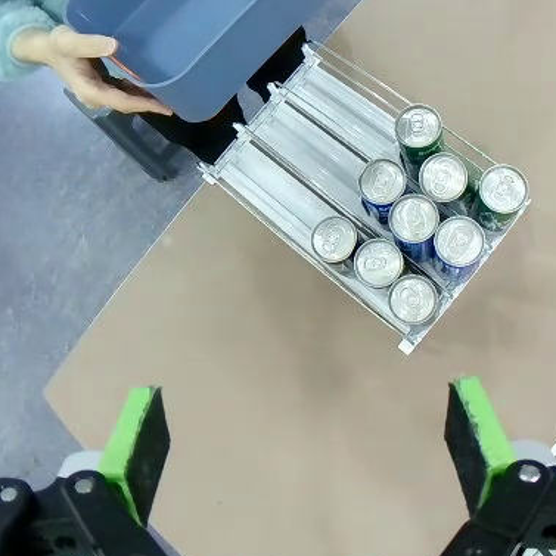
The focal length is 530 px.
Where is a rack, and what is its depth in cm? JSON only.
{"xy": [294, 164], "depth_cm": 72.7}
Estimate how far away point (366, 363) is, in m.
0.65
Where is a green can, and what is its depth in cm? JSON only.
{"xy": [503, 186], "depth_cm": 51.9}
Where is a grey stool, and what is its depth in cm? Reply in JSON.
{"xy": [143, 155], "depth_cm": 164.4}
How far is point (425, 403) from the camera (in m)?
0.62
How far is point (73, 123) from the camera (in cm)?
196.9
